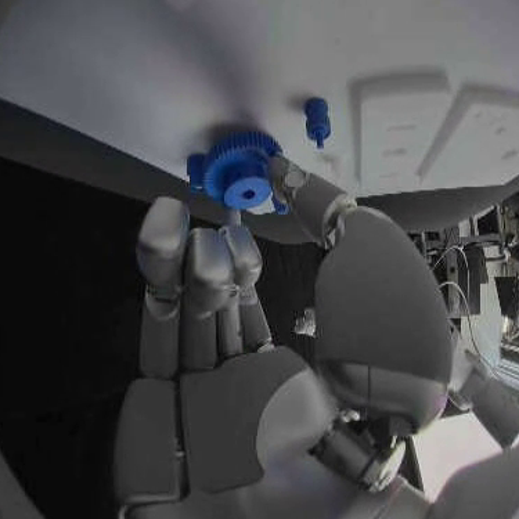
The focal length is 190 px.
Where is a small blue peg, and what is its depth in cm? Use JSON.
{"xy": [316, 118], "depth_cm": 8.8}
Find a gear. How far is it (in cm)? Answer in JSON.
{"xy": [240, 168], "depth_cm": 12.0}
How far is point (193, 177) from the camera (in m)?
0.134
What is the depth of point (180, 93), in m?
0.079
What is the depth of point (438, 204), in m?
0.251
